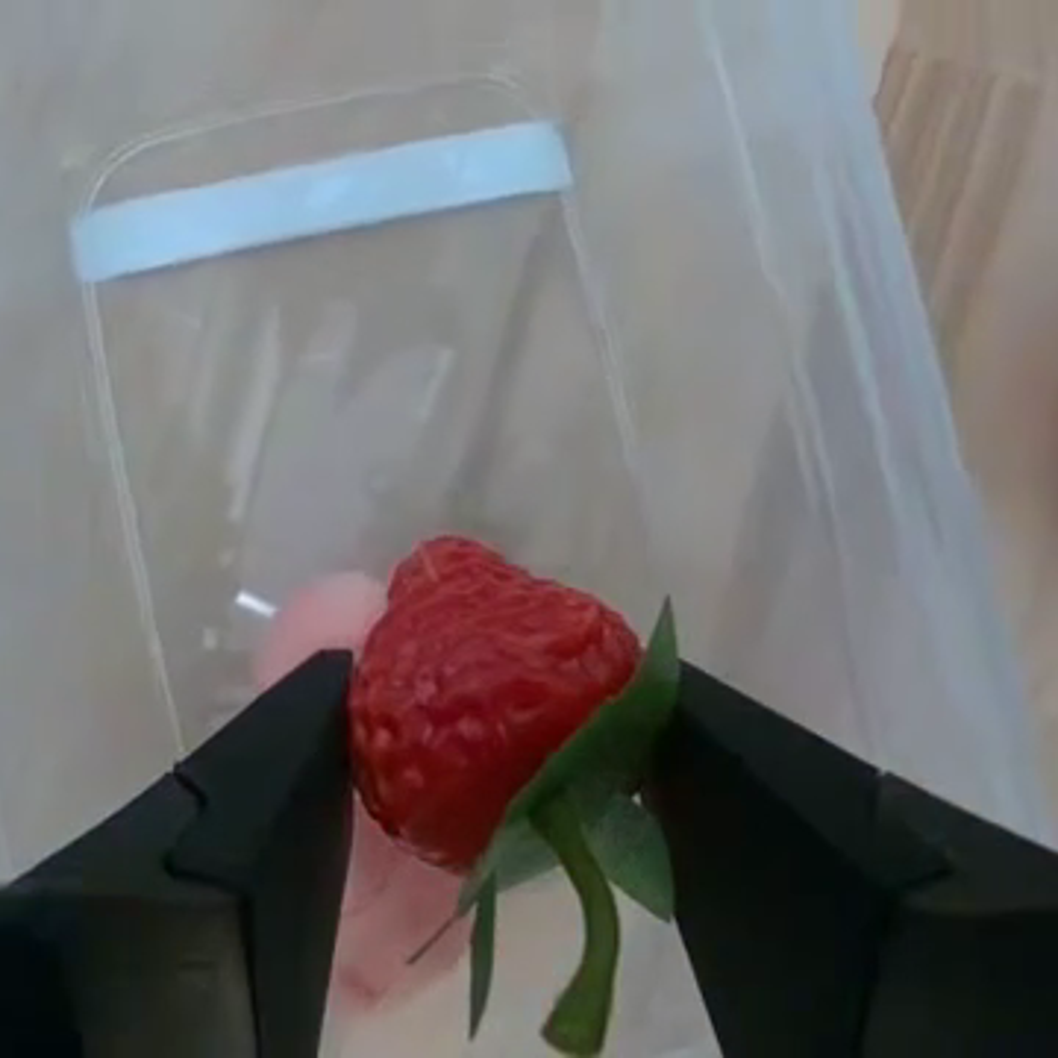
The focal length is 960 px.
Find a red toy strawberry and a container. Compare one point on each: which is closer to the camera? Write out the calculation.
Red toy strawberry: at (512, 706), depth ≈ 8.6 cm
Container: at (139, 398), depth ≈ 15.4 cm
Depths: 8.6 < 15.4
Closer: red toy strawberry
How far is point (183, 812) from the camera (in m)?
0.068
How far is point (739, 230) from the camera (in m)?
0.155
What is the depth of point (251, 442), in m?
0.153
